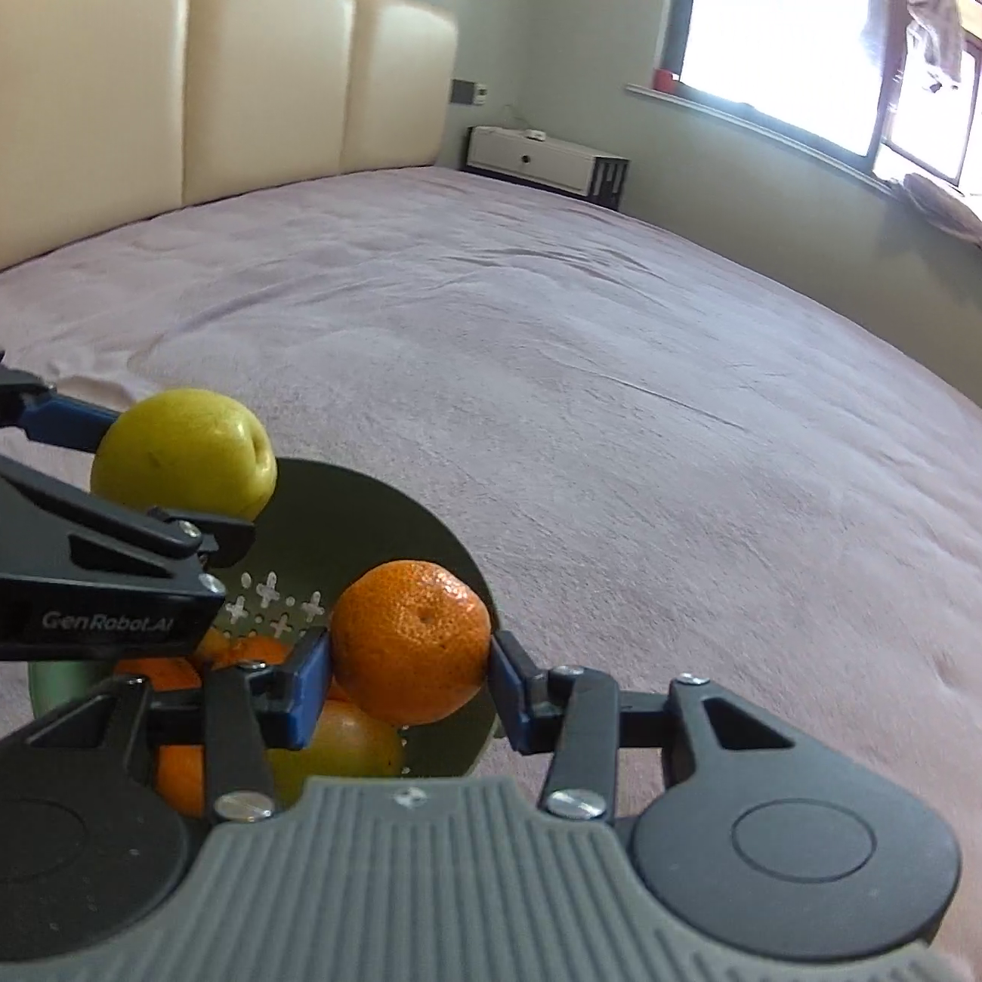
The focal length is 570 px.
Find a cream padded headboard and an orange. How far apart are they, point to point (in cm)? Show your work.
Cream padded headboard: at (35, 128), depth ≈ 59.9 cm
Orange: at (409, 628), depth ≈ 13.3 cm
Gap across the image ≈ 88.0 cm
Depth gap = 59.9 − 13.3 = 46.6 cm
Straight-line distance = √(gap across the image² + depth gap²) = √(88.0² + 46.6²) = 99.6 cm
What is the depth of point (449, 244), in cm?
87.6
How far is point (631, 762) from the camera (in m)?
0.246
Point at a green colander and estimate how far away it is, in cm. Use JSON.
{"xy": [329, 523], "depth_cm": 30.0}
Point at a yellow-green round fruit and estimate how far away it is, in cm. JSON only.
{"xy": [183, 448], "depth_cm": 17.4}
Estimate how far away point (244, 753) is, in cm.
6.9
